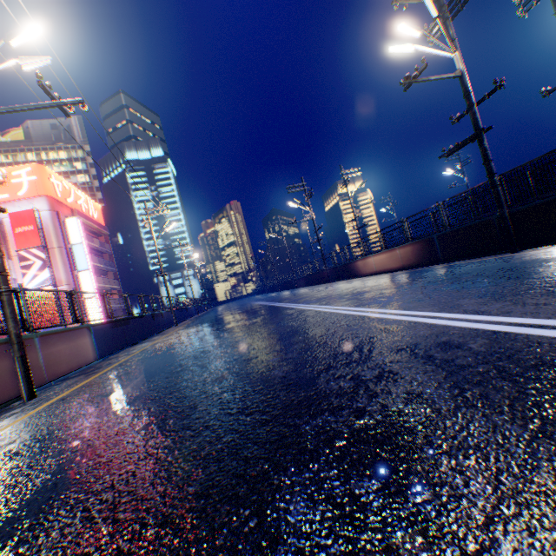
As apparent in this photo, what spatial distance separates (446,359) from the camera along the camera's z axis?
220cm

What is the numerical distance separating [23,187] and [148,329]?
30.6 m

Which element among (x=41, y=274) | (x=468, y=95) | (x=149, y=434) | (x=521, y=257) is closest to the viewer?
(x=149, y=434)

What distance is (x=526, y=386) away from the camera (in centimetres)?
156

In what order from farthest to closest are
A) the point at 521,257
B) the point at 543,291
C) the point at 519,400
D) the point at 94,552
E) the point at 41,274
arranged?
the point at 41,274
the point at 521,257
the point at 543,291
the point at 519,400
the point at 94,552

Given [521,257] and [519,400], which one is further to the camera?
[521,257]

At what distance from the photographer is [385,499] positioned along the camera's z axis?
3.51 ft

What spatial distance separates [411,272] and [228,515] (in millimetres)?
12577

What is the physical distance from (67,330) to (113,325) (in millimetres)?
3302

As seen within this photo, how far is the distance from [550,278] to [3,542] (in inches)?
239

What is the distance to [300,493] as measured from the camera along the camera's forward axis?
48.0 inches

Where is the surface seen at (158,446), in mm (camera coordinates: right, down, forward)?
(-867, 1226, 2018)

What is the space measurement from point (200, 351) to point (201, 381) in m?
2.54

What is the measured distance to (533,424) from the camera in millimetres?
1256

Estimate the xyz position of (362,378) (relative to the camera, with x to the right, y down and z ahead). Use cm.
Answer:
(69, 82, 227)

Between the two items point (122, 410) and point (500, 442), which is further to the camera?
point (122, 410)

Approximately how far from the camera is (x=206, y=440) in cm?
193

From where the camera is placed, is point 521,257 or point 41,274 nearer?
point 521,257

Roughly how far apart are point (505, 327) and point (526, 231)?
8.69m

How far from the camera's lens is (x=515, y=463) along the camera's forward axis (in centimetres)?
108

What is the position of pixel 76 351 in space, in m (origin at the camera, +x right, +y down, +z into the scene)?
(-6.16, 2.24, 8.48)

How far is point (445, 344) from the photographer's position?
2525 mm

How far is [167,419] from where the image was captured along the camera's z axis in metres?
2.52
